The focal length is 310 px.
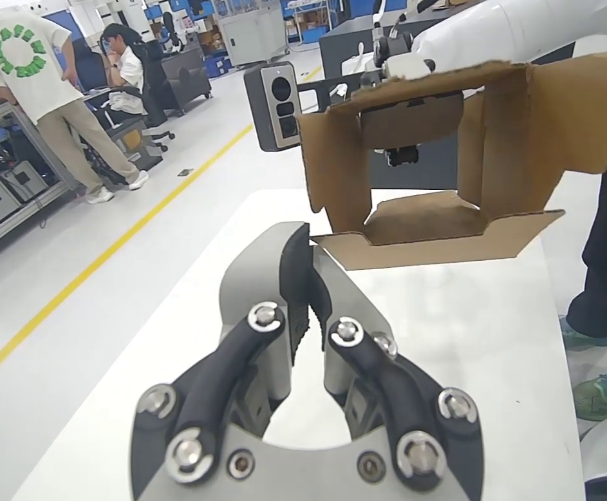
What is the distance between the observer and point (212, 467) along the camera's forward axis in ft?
0.203

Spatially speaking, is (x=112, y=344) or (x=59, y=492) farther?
(x=112, y=344)

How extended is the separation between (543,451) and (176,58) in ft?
15.710

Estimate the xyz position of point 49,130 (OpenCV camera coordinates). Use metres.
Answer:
(-1.743, -0.824, 2.027)

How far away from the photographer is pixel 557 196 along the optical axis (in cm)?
147.5

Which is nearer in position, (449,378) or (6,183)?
(449,378)

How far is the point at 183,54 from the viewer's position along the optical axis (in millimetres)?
3912

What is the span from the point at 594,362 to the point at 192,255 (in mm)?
1767

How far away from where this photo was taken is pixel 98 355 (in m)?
1.334

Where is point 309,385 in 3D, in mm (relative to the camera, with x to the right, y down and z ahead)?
(7, 169, 383)

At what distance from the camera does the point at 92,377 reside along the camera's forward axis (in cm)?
125.6

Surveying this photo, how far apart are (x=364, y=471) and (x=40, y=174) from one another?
3.472 m

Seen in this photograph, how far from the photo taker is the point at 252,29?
503.5cm

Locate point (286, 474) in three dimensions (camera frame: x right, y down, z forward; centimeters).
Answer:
(-0.4, 4.6, 6.2)

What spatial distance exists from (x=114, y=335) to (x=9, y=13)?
196.3cm

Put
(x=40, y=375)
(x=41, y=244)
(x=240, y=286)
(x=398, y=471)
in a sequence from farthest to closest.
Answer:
1. (x=41, y=244)
2. (x=40, y=375)
3. (x=240, y=286)
4. (x=398, y=471)

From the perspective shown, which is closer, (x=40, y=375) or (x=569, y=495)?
(x=569, y=495)

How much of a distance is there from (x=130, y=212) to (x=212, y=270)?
202.5 centimetres

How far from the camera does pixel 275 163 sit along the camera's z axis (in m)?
2.363

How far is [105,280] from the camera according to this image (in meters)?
1.721

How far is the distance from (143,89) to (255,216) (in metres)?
3.261

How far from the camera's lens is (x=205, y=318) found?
19.68 inches

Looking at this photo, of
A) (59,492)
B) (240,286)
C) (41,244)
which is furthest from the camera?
(41,244)
